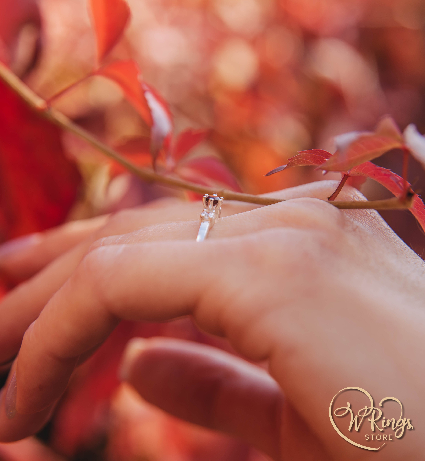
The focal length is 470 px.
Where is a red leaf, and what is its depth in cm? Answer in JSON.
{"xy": [360, 151], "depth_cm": 13.6}
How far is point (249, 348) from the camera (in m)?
0.131
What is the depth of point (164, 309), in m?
0.135
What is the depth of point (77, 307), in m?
0.138
